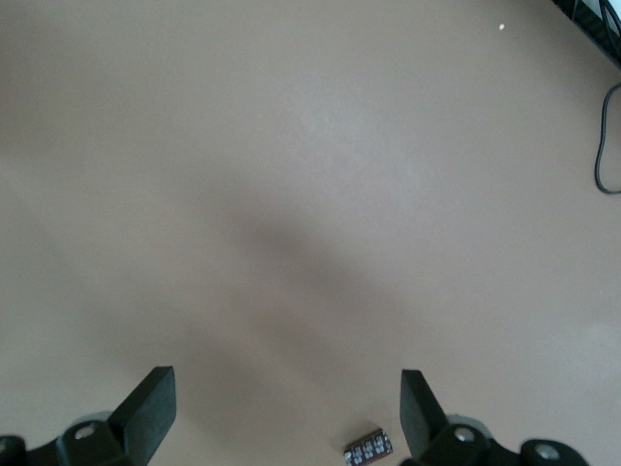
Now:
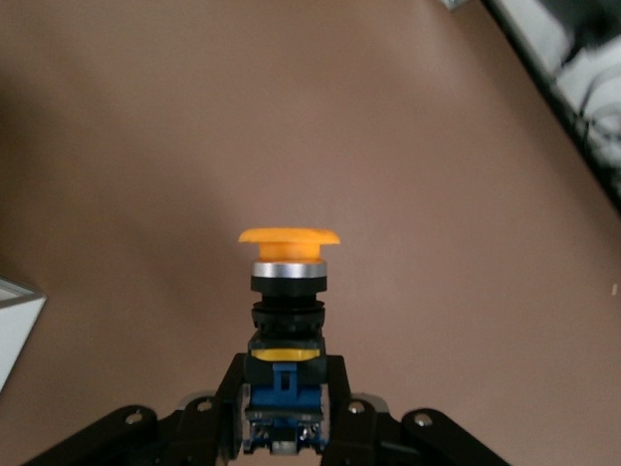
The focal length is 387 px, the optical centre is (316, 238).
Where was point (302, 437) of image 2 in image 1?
moved
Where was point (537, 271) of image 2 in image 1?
[412, 20]
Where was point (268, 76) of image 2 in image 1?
out of view
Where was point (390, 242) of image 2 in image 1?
[254, 29]
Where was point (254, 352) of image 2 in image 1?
moved
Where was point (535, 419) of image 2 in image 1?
[441, 173]
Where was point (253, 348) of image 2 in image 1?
moved
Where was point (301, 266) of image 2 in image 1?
out of view
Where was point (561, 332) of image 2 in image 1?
[451, 78]
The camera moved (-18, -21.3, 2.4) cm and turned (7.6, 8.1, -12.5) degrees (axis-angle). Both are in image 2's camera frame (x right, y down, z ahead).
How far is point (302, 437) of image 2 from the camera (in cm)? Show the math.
Same point in image 1: it moved, so can't triangulate
Depth: about 13.1 cm
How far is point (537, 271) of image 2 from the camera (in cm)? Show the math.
Same point in image 1: (412, 20)
Lens distortion: small
With the camera's turn undone = (412, 20) rotated by (-7.6, -8.1, 12.5) degrees = (387, 106)
Disparity in y = 106 - 271 = -165 px
Pixels from centre = 106 - 238 = -132 px
Depth = (focal length * move down - pixels from centre * move ahead) / disparity = (387 * (-21.3) - (-132) * 2.4) / (-165) = (-8243.1 - (-316.8)) / (-165) = -7926.3 / (-165) = 48.0 cm
